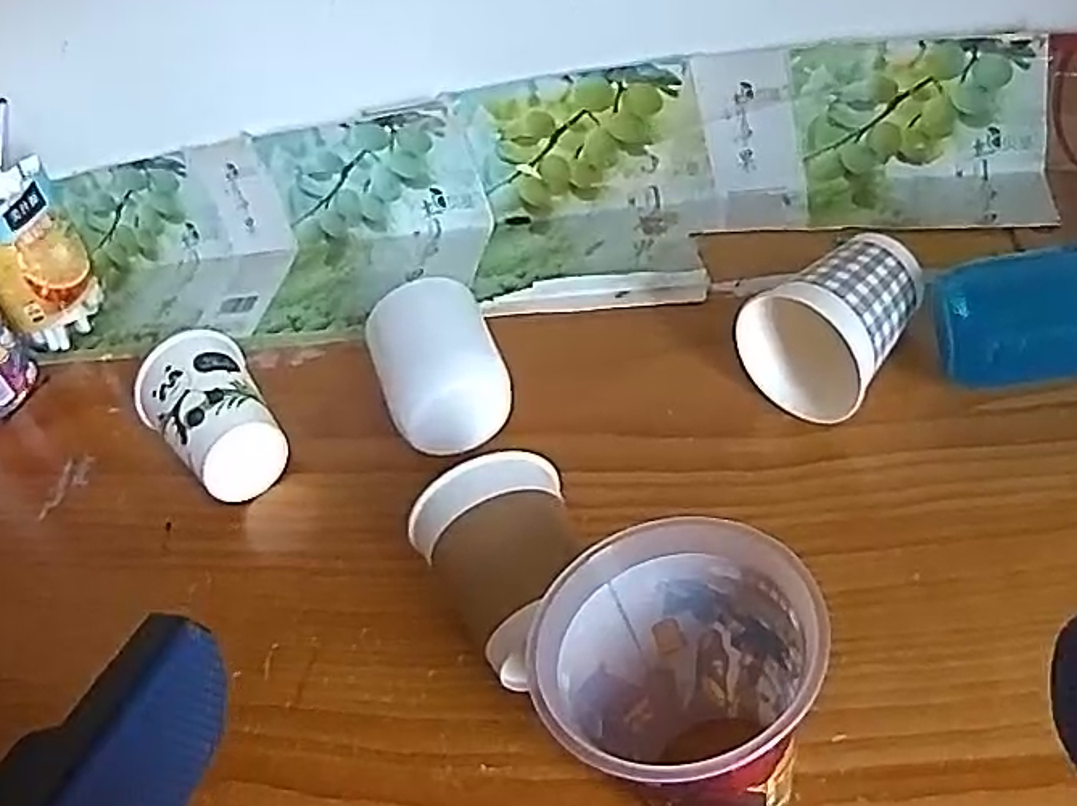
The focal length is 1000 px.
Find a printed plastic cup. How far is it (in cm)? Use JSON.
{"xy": [820, 330], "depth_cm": 46.6}
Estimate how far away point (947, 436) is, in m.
0.464
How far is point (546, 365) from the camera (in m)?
0.560
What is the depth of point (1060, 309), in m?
0.446
